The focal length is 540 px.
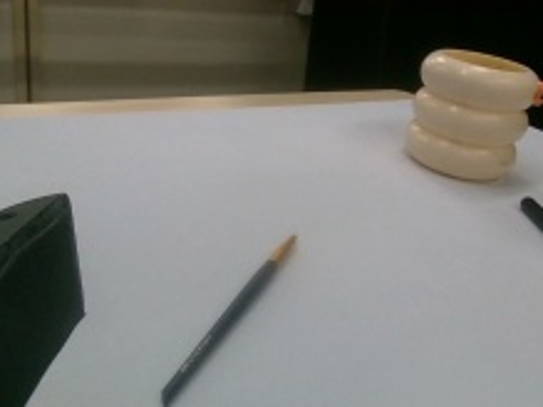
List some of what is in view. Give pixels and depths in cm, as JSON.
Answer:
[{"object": "paintbrush", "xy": [231, 318], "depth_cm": 25.8}]

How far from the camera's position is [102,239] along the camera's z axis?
0.308m

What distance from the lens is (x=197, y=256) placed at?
1.004 ft

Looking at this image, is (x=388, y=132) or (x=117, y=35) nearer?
(x=388, y=132)

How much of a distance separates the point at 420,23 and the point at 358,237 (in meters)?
1.297

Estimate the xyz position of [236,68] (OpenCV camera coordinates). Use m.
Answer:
(-0.121, -0.472, 1.860)

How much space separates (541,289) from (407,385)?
14.1 centimetres

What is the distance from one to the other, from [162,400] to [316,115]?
0.415 metres

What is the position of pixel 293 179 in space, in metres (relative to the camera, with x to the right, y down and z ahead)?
(0.017, -0.019, 0.420)

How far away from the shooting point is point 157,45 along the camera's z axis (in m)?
1.660

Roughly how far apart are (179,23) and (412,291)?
5.050 ft

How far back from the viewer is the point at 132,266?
289 mm

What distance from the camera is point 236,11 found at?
1768 mm

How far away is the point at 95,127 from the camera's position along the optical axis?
45.6cm

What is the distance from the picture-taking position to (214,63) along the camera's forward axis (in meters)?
1.799

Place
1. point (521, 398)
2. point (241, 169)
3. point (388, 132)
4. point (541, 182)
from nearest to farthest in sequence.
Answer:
point (521, 398) → point (241, 169) → point (541, 182) → point (388, 132)

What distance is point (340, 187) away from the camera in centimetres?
42.0

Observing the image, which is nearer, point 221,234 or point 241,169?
point 221,234
